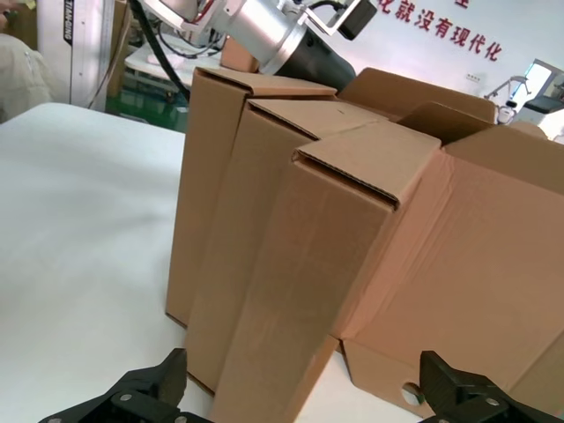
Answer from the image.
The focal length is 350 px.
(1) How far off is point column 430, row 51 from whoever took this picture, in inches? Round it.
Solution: 191 inches
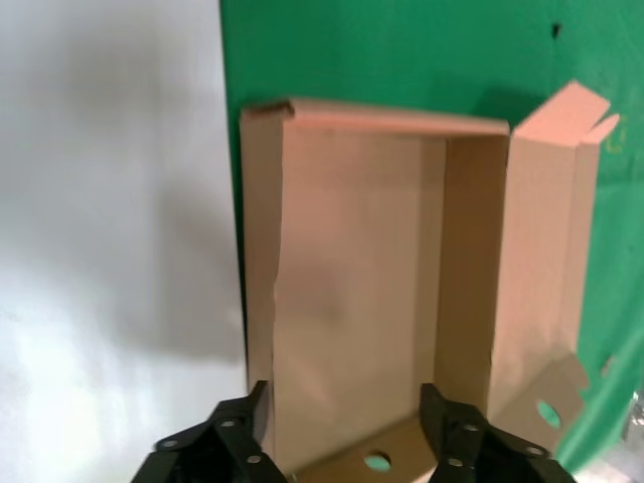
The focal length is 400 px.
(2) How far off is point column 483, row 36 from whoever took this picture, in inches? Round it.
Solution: 12 inches
